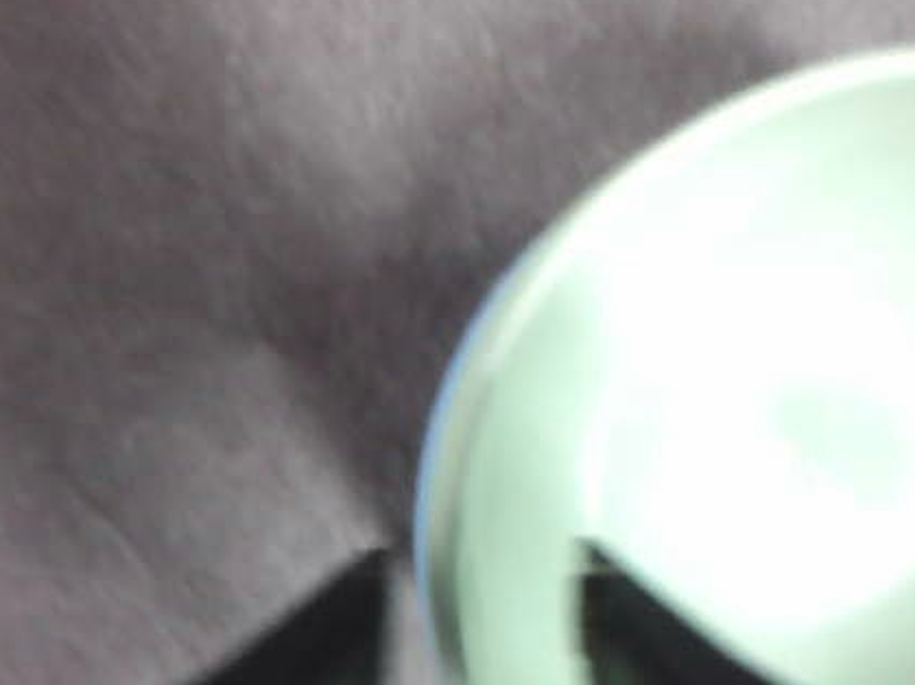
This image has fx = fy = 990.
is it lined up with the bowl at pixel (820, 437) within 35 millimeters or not Nope.
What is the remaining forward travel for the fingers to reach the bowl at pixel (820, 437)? 3 inches.
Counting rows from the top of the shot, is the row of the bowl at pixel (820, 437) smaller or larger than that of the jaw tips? Smaller.
